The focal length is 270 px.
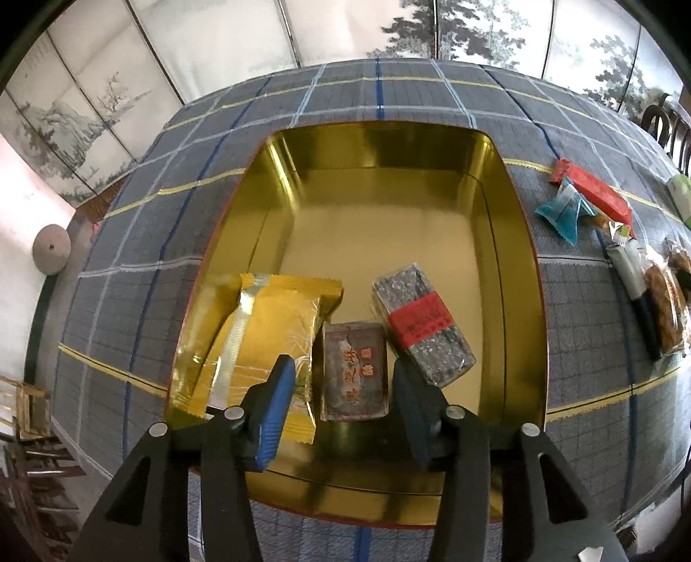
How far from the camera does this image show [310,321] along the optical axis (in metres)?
0.143

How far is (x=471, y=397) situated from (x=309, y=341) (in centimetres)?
9.7

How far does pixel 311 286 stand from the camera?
15.9 centimetres

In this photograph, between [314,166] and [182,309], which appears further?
[314,166]

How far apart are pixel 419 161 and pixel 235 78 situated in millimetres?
989

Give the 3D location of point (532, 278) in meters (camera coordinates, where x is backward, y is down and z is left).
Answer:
(-0.107, -0.008, -0.092)

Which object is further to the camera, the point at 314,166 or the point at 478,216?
the point at 314,166

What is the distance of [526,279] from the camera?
11.5cm

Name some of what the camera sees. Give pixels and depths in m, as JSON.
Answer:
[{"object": "yellow packet", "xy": [268, 337], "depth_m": 0.141}, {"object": "open gold tin", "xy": [518, 260], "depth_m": 0.124}, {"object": "red label", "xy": [419, 324], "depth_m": 0.116}, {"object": "small brown packet", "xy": [354, 376], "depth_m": 0.124}]

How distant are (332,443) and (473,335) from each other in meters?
0.104

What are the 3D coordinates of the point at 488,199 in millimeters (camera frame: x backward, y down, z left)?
(-173, -72, -109)

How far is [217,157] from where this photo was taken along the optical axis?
26.9cm

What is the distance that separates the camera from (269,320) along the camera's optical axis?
14.7 centimetres

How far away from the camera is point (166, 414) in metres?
0.104

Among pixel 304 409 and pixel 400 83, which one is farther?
pixel 400 83

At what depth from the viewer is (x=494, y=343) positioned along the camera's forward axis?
0.141 metres

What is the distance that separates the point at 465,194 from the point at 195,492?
30.2 cm

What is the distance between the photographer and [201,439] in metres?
0.066
